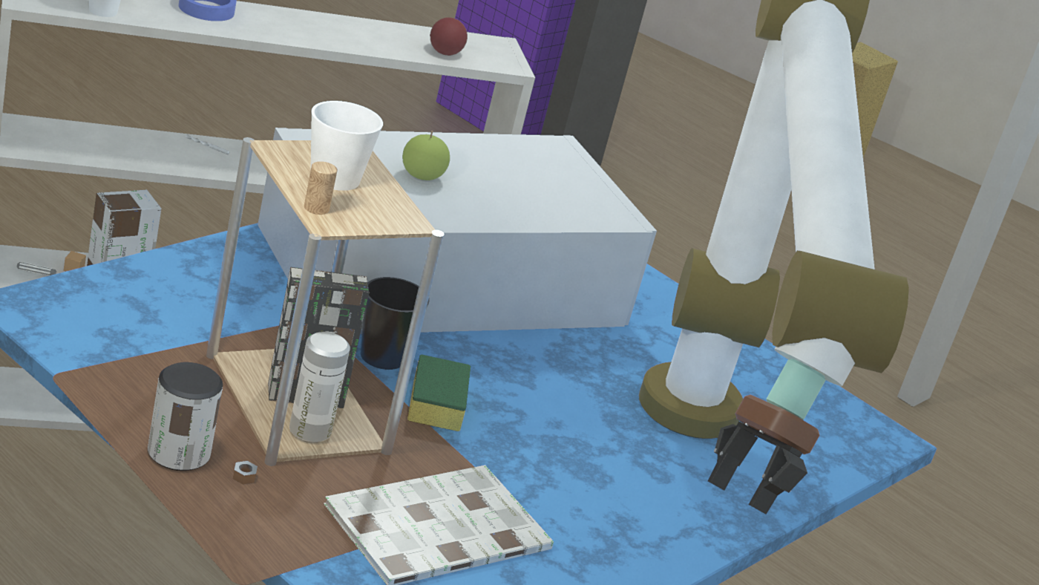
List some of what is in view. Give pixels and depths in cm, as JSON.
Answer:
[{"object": "sponge", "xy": [439, 393], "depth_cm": 231.5}, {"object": "can", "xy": [185, 416], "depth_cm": 207.1}]

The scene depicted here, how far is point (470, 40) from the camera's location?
128.93 inches

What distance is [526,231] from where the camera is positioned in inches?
98.05

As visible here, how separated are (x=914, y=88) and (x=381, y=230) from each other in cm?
372.8

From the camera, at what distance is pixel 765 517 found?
2313 mm

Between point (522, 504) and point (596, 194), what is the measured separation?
60.3cm

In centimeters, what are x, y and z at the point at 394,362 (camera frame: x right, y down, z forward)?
(-16.7, 9.4, 240.4)

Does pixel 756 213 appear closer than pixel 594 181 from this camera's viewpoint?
Yes

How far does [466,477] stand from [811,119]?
603 mm

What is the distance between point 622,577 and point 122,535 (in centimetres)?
130.9

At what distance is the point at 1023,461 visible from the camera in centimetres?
409.6

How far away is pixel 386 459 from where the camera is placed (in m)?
2.23

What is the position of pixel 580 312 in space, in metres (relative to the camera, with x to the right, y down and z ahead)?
(0.089, 0.029, 2.608)

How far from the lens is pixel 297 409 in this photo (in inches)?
86.52

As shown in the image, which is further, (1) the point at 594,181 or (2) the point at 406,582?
(1) the point at 594,181

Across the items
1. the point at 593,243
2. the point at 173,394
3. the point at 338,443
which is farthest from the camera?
the point at 593,243

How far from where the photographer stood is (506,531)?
214.1 centimetres

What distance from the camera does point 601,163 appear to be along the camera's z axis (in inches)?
195.68
